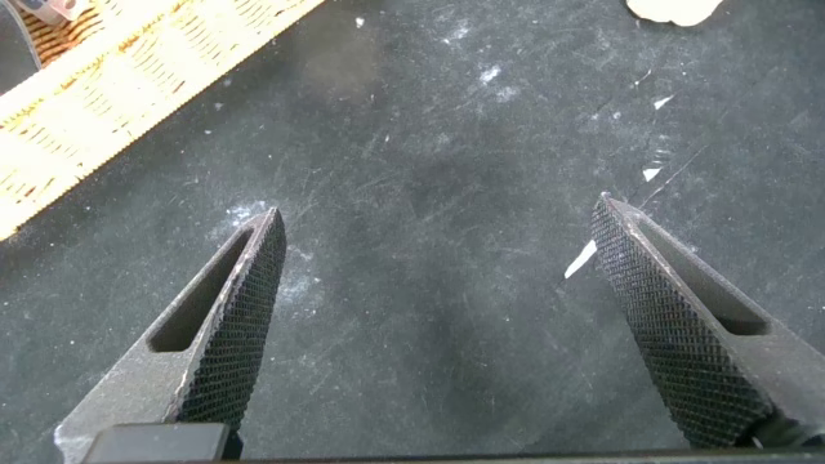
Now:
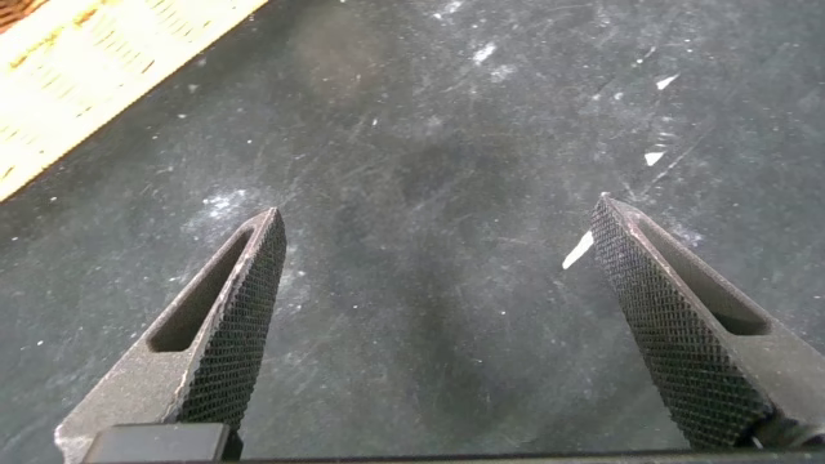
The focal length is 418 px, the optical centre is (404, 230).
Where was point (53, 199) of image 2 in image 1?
[88, 208]
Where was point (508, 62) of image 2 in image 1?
[512, 84]
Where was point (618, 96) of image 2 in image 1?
[616, 115]
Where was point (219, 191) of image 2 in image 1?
[241, 202]
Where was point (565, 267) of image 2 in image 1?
[566, 276]
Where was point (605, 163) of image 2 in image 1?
[604, 178]
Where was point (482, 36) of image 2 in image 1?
[488, 60]
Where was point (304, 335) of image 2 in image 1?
[319, 338]
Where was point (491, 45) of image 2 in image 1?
[496, 68]
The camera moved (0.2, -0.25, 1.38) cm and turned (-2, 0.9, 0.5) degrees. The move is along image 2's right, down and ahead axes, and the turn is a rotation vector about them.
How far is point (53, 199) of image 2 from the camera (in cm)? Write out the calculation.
Same point in image 1: (88, 208)
Lens distortion: small
With the camera's turn undone = (88, 208) rotated by (2, -0.9, -0.5) degrees = (77, 196)
Disparity in x = 77 - 53 = 24 px
Pixels from centre = 77 - 404 = -327 px
Depth = (focal length * move right - pixels from centre * move ahead) / disparity = (418 * 0.2 - (-327) * 1.38) / 24 = (83.6 - (-451.26)) / 24 = 534.86 / 24 = 22.3 cm
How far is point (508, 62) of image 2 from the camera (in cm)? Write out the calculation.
Same point in image 1: (512, 84)
Lens distortion: small
With the camera's turn undone = (512, 84) rotated by (2, -0.9, -0.5) degrees = (505, 67)
Disparity in y = 67 - 62 = 5 px, too small to triangulate
Estimated depth ~ 23.6 cm
